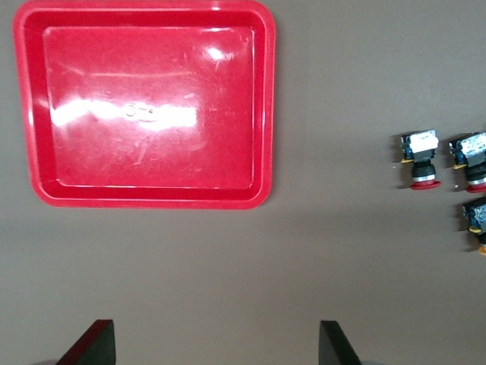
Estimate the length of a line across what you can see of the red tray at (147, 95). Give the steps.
True span ≈ 33.2 cm
Edges: (22, 104), (272, 104)
Span in the image = 272 - 22 = 250 px
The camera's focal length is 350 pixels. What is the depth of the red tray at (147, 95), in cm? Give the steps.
Distance = focal length · true span / span in the image = 350 · 33.2 / 250 = 46.5 cm
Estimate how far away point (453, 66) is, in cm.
46.5
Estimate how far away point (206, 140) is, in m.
0.49
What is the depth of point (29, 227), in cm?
52.4
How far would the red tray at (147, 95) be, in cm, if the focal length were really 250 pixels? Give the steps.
Distance = focal length · true span / span in the image = 250 · 33.2 / 250 = 33.2 cm
